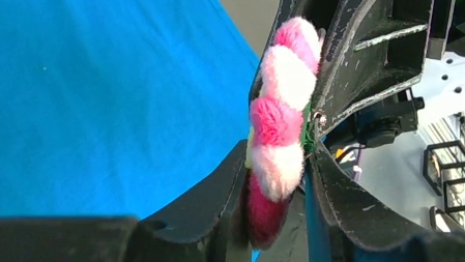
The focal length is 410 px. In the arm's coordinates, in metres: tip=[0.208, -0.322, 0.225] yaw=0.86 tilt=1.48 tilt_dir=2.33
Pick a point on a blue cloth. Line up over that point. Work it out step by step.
Blue cloth: at (97, 71)
Spot straight below the gripper: (279, 148)
Error right in the picture ≈ -0.006 m
Error up in the picture ≈ 0.132 m
Picture right, in the arm's axes = (cos(yaw), sin(yaw)) = (cos(0.86), sin(0.86)) = (0.652, 0.758)
Picture up, in the arm's axes = (-sin(yaw), cos(yaw)) = (-0.758, 0.652)
Move = error right * picture right + error up * picture up = -0.006 * (0.652, 0.758) + 0.132 * (-0.758, 0.652) = (-0.104, 0.082) m
New position = tip + move = (0.208, -0.322) + (-0.104, 0.082) = (0.104, -0.240) m
Length of the move = sqrt((-0.104)^2 + 0.082^2) = 0.132 m
Lined up before moving (within 0.02 m)? 0.132 >= 0.02, so no
